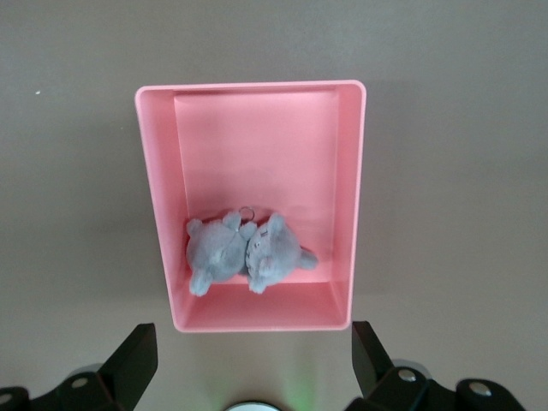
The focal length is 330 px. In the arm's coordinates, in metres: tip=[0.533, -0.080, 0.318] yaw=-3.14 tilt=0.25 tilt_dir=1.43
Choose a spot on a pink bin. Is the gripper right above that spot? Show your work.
Pink bin: at (269, 147)
Where the gripper would land: (274, 166)
Error right in the picture ≈ -0.006 m
Error up in the picture ≈ 0.027 m
Picture right, in the arm's axes = (cos(yaw), sin(yaw)) = (cos(-3.14), sin(-3.14)) = (-1.000, -0.002)
Picture up, in the arm's axes = (-sin(yaw), cos(yaw)) = (0.002, -1.000)
Move = error right × picture right + error up × picture up = -0.006 × (-1.000, -0.002) + 0.027 × (0.002, -1.000) = (0.006, -0.027) m
Goal = tip + move = (0.533, -0.080) + (0.006, -0.027) = (0.539, -0.107) m
Length of the move = √(0.006² + (-0.027)²) = 0.028 m
Lined up (within 0.02 m)? 0.028 ≥ 0.02, so no
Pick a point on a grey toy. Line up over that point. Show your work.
Grey toy: at (217, 243)
Where the gripper would land: (274, 166)
Error right in the picture ≈ -0.075 m
Error up in the picture ≈ -0.092 m
Picture right, in the arm's axes = (cos(yaw), sin(yaw)) = (cos(-3.14), sin(-3.14)) = (-1.000, -0.002)
Picture up, in the arm's axes = (-sin(yaw), cos(yaw)) = (0.002, -1.000)
Move = error right × picture right + error up × picture up = -0.075 × (-1.000, -0.002) + (-0.092) × (0.002, -1.000) = (0.075, 0.092) m
Goal = tip + move = (0.533, -0.080) + (0.075, 0.092) = (0.608, 0.012) m
Length of the move = √(0.075² + 0.092²) = 0.119 m
Lined up before the move (within 0.02 m)? 0.119 ≥ 0.02, so no
